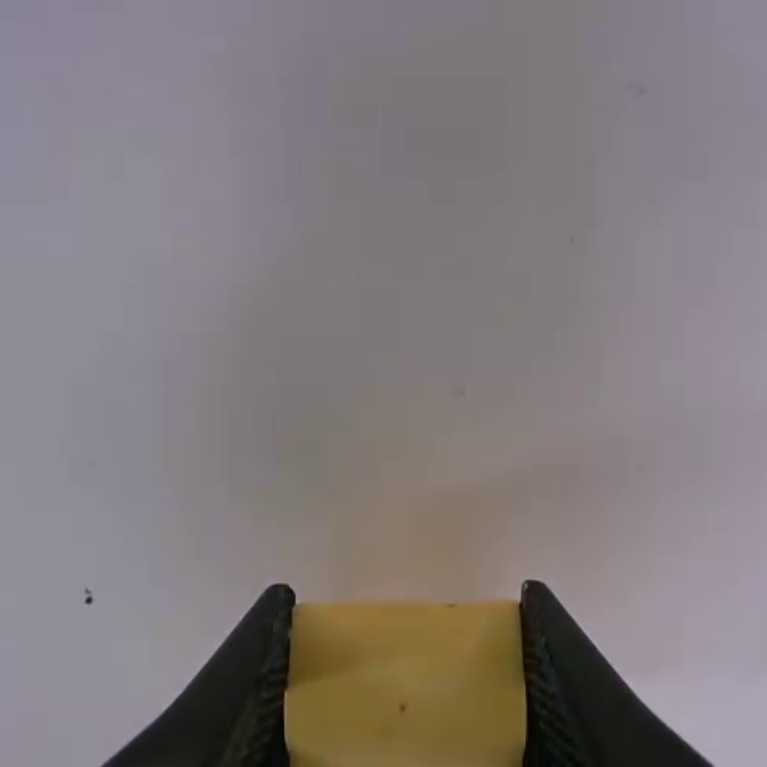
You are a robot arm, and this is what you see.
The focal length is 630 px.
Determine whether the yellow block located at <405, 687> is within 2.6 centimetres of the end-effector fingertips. Yep.
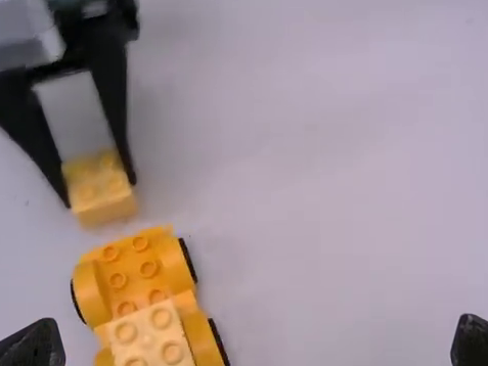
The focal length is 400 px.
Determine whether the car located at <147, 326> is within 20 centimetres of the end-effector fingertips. Yep.
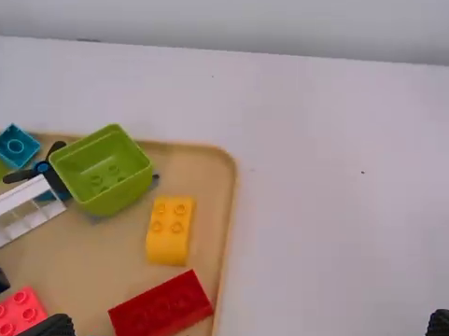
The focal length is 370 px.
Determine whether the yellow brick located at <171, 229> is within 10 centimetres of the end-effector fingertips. Nope.
